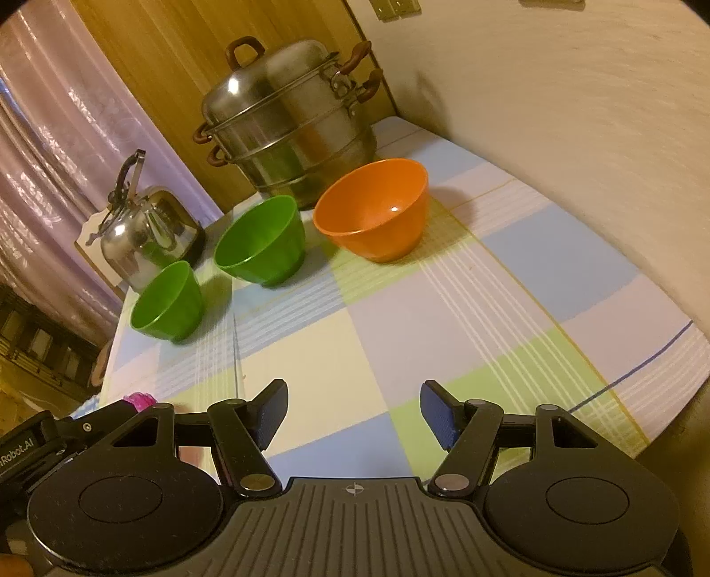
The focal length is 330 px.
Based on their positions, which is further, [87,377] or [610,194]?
[87,377]

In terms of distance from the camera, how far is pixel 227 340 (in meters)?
0.464

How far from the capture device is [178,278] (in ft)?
1.805

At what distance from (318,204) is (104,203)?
1.564 metres

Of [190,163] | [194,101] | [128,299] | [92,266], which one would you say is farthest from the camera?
[92,266]

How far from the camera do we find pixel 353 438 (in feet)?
0.959

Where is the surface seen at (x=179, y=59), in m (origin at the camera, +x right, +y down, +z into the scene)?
(-0.373, -0.524, 0.491)

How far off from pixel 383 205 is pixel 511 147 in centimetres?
20.7

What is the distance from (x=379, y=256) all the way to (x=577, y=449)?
0.345 metres

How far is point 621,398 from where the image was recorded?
197 mm

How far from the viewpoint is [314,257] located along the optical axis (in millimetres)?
493

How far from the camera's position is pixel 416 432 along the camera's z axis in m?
0.271

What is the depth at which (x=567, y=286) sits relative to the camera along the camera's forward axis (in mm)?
284

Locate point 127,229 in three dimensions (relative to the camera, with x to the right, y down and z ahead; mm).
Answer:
(-462, -152, 553)

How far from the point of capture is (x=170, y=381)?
1.518ft

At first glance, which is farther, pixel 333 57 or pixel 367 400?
pixel 333 57

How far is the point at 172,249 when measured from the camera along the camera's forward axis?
24.29 inches

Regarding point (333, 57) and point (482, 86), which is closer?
point (482, 86)

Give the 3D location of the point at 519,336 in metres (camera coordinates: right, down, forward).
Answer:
(0.154, 0.030, 0.279)

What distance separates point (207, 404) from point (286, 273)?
0.709 feet

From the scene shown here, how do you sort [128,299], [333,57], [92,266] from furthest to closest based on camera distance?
[92,266] → [128,299] → [333,57]

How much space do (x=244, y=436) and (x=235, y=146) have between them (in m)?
0.548

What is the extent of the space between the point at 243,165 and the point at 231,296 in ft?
0.774
